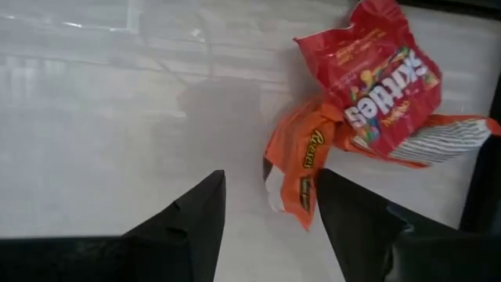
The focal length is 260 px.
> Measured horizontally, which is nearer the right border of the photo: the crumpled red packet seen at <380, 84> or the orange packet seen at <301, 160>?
the crumpled red packet
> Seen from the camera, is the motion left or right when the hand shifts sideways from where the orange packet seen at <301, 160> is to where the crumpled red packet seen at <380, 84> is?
right
